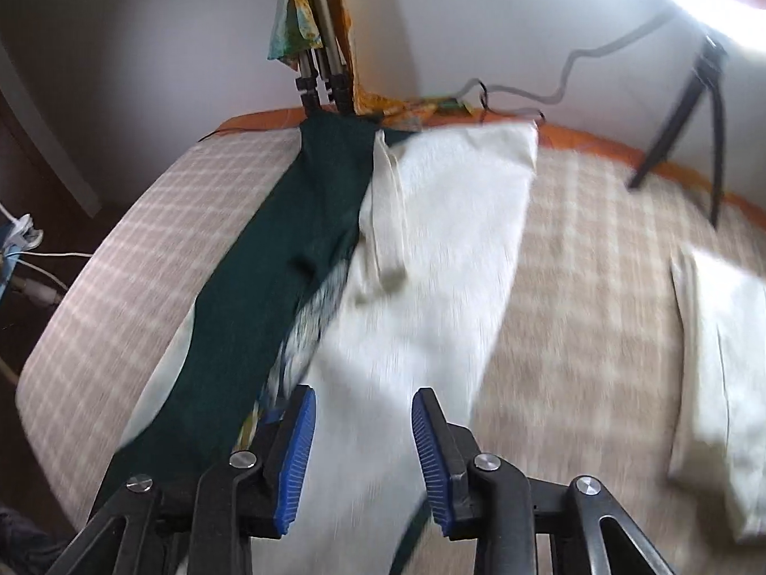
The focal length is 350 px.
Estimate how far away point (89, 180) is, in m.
1.097
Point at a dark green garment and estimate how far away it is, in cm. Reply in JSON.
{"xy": [303, 228], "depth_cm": 28.6}
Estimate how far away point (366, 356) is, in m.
0.210
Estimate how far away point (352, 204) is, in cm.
28.6
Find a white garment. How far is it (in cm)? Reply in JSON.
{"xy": [442, 215], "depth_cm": 26.9}
